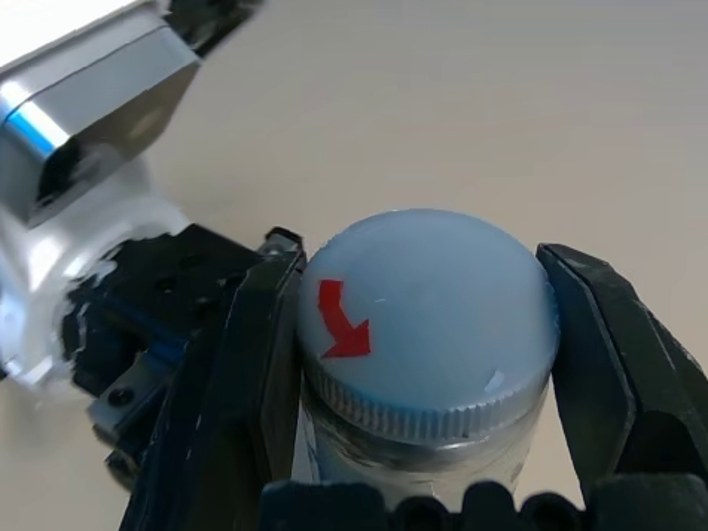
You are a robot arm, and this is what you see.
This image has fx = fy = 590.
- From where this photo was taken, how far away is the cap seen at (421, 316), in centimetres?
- 10.7 centimetres
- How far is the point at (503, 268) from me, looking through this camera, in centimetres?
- 11.5 centimetres
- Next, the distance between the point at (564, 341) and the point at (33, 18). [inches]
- 4.9 inches
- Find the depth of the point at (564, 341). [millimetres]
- 110 millimetres
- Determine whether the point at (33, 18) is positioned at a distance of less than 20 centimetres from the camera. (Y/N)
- Y
